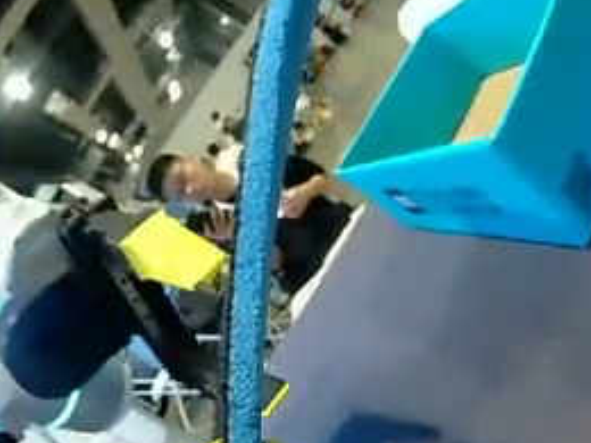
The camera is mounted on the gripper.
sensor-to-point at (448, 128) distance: 0.72 m
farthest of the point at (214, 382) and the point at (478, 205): The point at (478, 205)
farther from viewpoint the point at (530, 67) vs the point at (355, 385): The point at (355, 385)
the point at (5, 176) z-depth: 6.77 m
